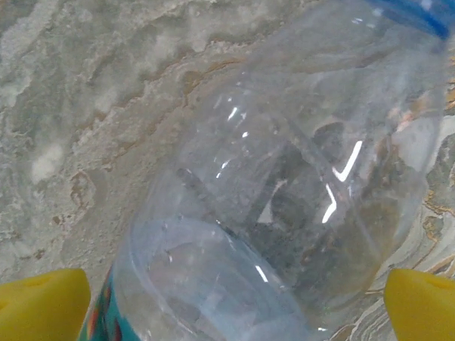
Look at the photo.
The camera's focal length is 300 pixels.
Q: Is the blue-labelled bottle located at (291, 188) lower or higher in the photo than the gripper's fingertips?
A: higher
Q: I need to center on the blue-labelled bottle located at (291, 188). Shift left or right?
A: right
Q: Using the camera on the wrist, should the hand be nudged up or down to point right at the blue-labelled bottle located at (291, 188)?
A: up
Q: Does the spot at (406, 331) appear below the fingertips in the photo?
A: yes
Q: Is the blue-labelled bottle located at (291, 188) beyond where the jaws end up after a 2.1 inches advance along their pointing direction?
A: no
